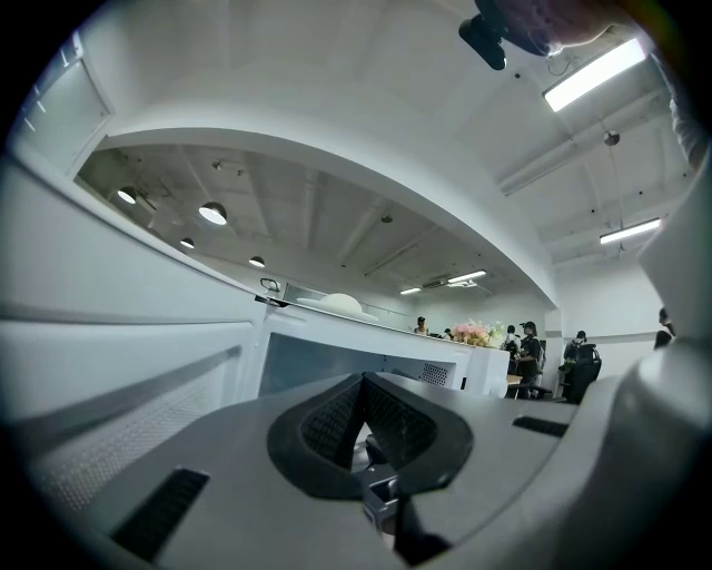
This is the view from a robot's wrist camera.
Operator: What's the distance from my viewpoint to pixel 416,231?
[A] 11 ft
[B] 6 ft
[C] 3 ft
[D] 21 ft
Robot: [A]
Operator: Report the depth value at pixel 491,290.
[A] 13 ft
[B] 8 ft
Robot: [A]
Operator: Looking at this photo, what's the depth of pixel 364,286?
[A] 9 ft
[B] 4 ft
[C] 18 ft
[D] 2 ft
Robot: [C]
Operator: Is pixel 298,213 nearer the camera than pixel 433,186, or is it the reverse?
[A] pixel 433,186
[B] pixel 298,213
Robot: [A]
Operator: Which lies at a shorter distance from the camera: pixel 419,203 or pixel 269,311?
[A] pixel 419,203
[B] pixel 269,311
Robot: [B]
